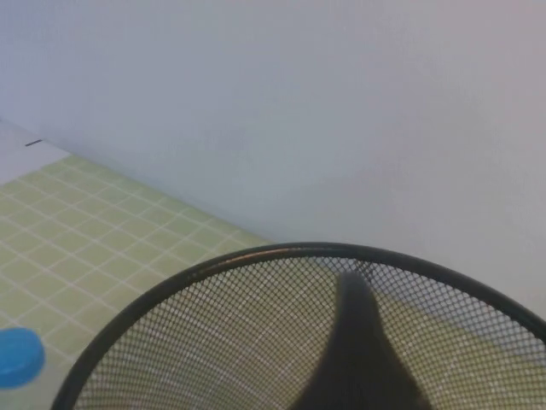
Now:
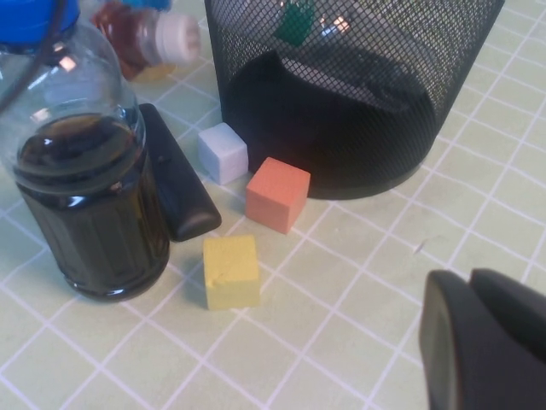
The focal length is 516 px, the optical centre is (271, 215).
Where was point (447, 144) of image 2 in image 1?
out of view
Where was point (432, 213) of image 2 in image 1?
out of view
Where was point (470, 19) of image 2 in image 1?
out of view
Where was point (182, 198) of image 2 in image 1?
out of view
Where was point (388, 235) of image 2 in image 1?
out of view
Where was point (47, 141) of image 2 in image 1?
out of view
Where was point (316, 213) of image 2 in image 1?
out of view
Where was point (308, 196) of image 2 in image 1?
out of view
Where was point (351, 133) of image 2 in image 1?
out of view
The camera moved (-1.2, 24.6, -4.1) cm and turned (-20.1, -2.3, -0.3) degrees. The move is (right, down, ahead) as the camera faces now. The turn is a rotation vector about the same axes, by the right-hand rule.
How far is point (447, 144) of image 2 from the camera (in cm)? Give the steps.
Same point in image 1: out of view, so can't triangulate
Depth ≈ 44.5 cm
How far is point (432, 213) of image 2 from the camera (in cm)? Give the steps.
Same point in image 1: out of view, so can't triangulate
Depth ≈ 39.8 cm
